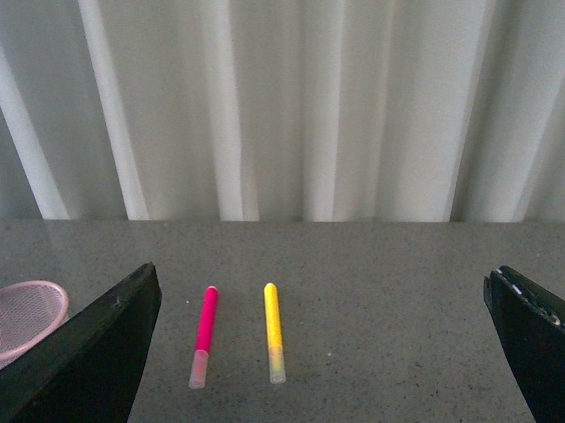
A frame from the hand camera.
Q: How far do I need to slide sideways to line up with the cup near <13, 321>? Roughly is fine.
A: Left: 27 cm.
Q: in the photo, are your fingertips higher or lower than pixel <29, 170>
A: Lower.
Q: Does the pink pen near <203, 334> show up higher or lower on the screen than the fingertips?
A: Lower.
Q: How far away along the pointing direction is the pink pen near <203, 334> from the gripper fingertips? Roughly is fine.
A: 22 cm.
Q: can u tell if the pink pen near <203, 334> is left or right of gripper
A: Left.
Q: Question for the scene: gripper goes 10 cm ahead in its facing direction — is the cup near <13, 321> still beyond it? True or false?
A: True.
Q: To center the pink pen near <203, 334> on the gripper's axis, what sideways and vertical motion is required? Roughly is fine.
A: Left: 10 cm / down: 29 cm.
